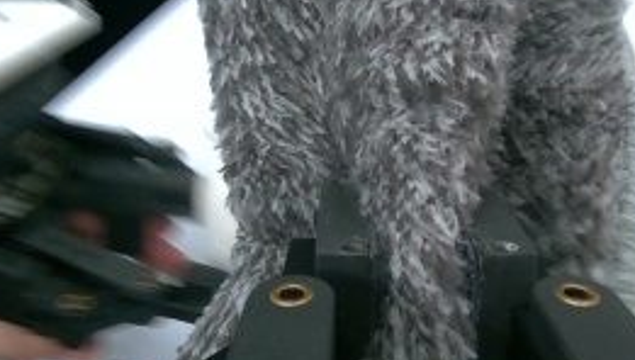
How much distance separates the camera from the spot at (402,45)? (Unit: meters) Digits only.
0.086
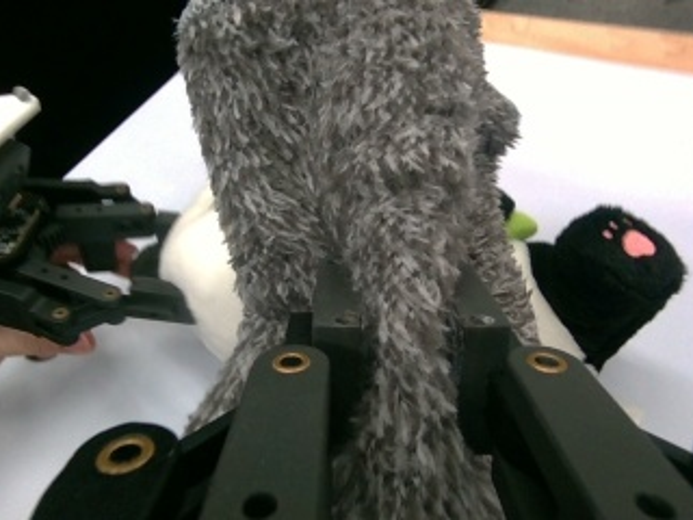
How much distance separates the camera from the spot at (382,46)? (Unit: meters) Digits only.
0.089
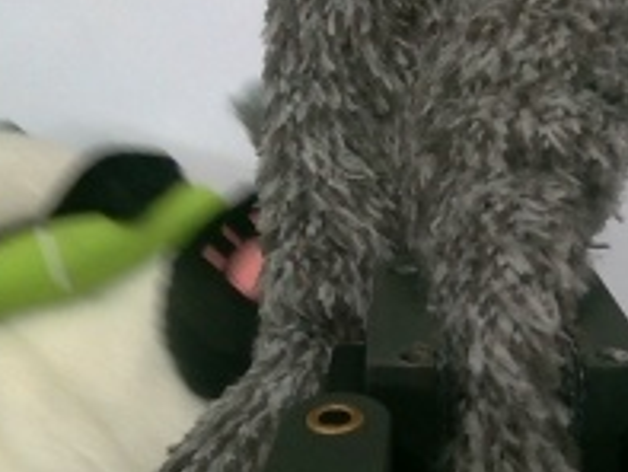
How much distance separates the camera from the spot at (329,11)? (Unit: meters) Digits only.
0.104
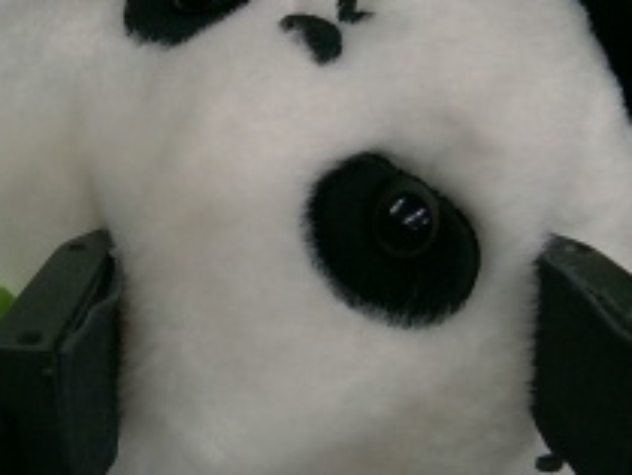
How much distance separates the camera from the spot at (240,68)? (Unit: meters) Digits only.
0.086
